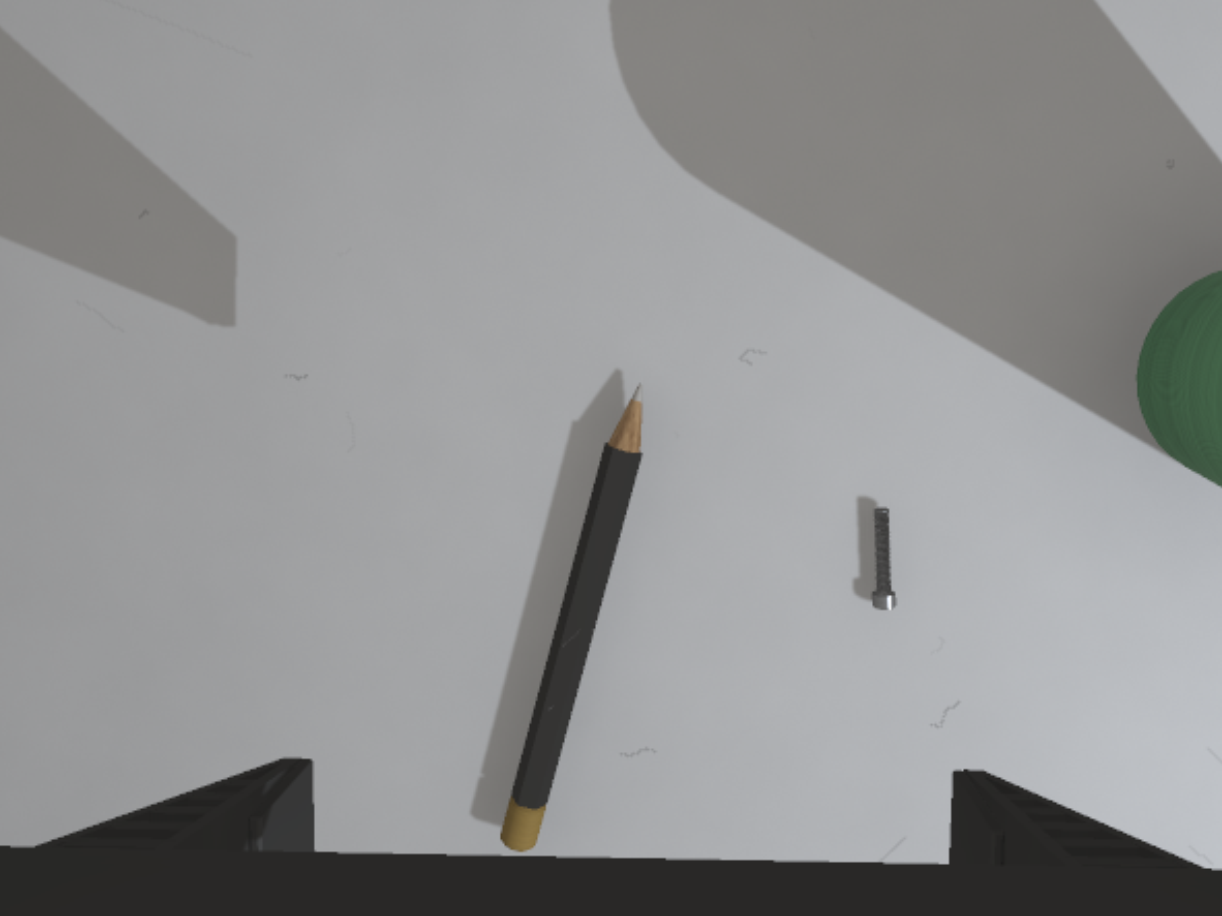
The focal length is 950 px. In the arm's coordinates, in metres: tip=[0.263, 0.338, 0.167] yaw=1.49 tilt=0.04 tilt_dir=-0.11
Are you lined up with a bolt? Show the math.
Bolt: at (883, 565)
Spot straight below the gripper: (653, 589)
Offset right in the image ≈ 0.061 m
Offset up in the image ≈ 0.009 m
Image right, in the arm's axes = (cos(yaw), sin(yaw)) = (cos(1.49), sin(1.49)) = (0.081, 0.997)
Image up, in the arm's axes = (-sin(yaw), cos(yaw)) = (-0.997, 0.081)
Move = offset right × image right + offset up × image up = 0.061 × (0.081, 0.997) + 0.009 × (-0.997, 0.081) = (-0.004, 0.062) m
New position = tip + move = (0.263, 0.338) + (-0.004, 0.062) = (0.259, 0.400) m
Distance to move = √((-0.004)² + 0.062²) = 0.062 m
Lined up (within 0.02 m)? 0.062 ≥ 0.02, so no
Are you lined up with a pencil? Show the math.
Pencil: at (575, 629)
Spot straight below the gripper: (653, 589)
Offset right in the image ≈ -0.019 m
Offset up in the image ≈ -0.009 m
Image right, in the arm's axes = (cos(yaw), sin(yaw)) = (cos(1.49), sin(1.49)) = (0.081, 0.997)
Image up, in the arm's axes = (-sin(yaw), cos(yaw)) = (-0.997, 0.081)
Move = offset right × image right + offset up × image up = -0.019 × (0.081, 0.997) + (-0.009) × (-0.997, 0.081) = (0.007, -0.020) m
New position = tip + move = (0.263, 0.338) + (0.007, -0.020) = (0.270, 0.318) m
Distance to move = √(0.007² + (-0.020)²) = 0.021 m
Lined up (within 0.02 m)? 0.021 ≥ 0.02, so no
